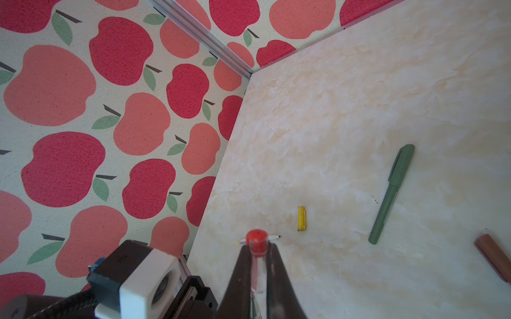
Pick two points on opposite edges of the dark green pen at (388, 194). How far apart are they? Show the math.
Physical span ≈ 14.0 cm
Edge pixels: (370, 242), (409, 144)
Apparent span = √((409 − 370)² + (242 − 144)²) = 105 px
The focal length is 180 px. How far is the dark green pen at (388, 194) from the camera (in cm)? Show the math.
Depth = focal length × physical span ÷ apparent span = 180 × 14.0 ÷ 105 = 24.0 cm
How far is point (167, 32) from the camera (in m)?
0.60
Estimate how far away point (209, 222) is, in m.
0.59
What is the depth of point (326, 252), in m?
0.29
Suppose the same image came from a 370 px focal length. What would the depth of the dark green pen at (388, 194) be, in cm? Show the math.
Depth = focal length × physical span ÷ apparent span = 370 × 14.0 ÷ 105 = 49.3 cm
